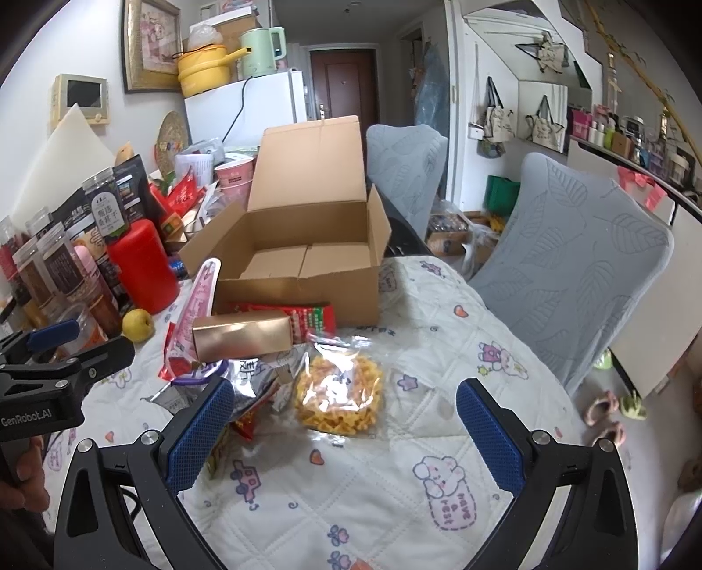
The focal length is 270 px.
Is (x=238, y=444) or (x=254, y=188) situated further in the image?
(x=254, y=188)

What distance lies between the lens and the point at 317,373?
264 millimetres

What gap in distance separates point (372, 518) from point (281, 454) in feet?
0.34

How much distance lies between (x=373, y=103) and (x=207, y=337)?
405.6 centimetres

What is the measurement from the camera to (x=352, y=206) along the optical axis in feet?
1.56

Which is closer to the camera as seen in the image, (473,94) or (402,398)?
(402,398)

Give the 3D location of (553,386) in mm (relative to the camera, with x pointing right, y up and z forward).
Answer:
(287, -119, 278)

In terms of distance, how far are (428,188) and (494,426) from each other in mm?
668

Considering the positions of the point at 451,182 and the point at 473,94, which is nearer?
the point at 473,94

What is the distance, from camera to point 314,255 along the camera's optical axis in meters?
0.48

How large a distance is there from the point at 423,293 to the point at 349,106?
12.617ft

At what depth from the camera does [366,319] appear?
0.34 meters

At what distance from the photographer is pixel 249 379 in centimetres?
18.7

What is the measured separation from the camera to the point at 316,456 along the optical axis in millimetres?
214

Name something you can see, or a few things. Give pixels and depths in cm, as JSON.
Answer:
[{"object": "quilted tabletop", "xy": [395, 504], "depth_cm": 17.0}]

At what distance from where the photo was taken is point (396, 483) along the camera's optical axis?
186 millimetres

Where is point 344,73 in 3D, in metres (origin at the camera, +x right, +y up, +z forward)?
(-0.018, 3.140, 2.765)

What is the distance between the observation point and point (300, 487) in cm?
19.7
